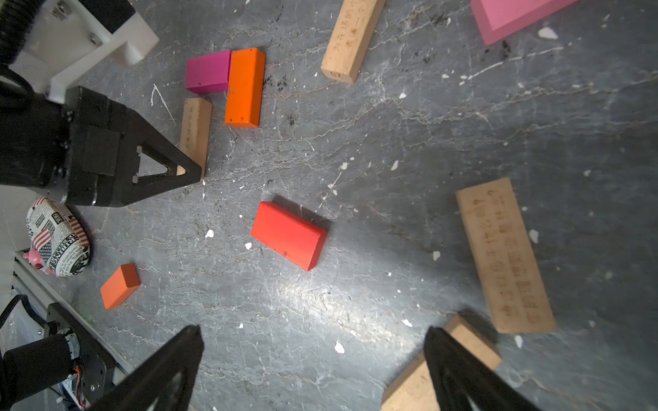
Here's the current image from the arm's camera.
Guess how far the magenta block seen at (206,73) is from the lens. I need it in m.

0.221 metres

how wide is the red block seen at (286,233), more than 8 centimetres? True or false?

false

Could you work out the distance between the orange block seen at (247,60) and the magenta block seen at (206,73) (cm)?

5.0 centimetres

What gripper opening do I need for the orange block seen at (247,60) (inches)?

1.2 inches

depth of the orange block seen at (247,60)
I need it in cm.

20.0 centimetres

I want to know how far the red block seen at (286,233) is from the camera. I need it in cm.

18.2 centimetres

